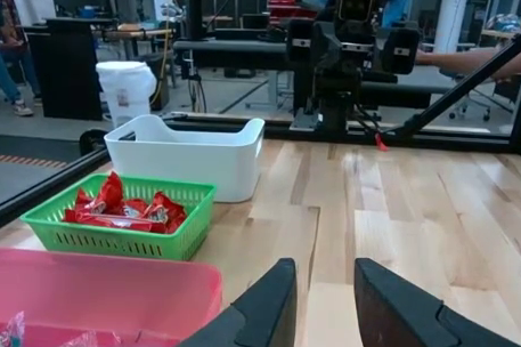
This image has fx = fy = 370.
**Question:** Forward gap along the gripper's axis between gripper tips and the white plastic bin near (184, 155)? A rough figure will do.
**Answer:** 0.35m

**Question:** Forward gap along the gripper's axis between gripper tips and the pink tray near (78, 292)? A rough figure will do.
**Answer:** 0.14m

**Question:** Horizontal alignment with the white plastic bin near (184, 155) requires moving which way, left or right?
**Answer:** Left

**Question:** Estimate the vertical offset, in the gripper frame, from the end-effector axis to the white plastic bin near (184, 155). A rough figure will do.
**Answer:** 0.04m down

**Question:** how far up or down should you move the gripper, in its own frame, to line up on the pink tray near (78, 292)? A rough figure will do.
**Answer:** 0.09m down

